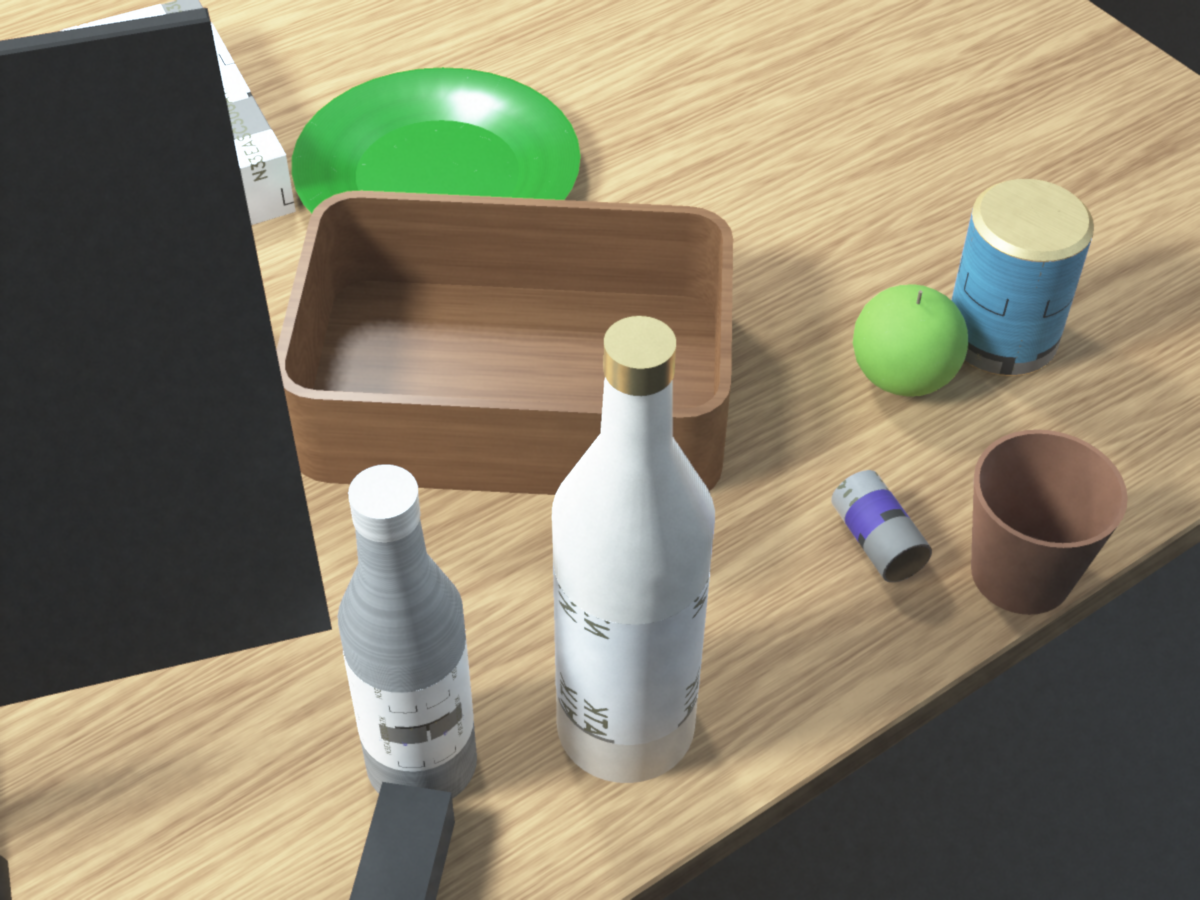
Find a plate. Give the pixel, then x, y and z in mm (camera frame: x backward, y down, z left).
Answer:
(437, 139), at (-1244, -228, 119)

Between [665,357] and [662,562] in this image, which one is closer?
[665,357]

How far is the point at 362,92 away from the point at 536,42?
15.4 centimetres

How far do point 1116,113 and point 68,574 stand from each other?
0.864 metres

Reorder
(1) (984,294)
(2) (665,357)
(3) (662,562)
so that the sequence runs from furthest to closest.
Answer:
(1) (984,294) > (3) (662,562) > (2) (665,357)

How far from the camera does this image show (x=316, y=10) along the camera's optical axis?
53.23 inches

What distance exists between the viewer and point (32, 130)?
595 millimetres

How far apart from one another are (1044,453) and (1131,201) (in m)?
0.326

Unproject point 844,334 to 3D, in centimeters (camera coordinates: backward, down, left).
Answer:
(-112.5, -7.7, -16.2)

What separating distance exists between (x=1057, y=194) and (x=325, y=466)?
0.481 meters

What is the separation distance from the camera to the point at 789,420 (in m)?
1.076

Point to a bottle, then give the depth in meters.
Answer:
(405,644), 0.786 meters

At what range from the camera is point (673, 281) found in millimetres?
1133

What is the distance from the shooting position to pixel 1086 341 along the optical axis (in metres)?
1.123

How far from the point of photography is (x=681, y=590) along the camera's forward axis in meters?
0.785

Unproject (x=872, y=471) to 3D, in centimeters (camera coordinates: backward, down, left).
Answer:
(-101.0, 1.3, -16.2)

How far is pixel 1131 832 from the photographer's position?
1.642 meters

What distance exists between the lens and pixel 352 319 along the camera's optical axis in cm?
112.6

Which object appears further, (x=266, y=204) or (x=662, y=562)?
(x=266, y=204)
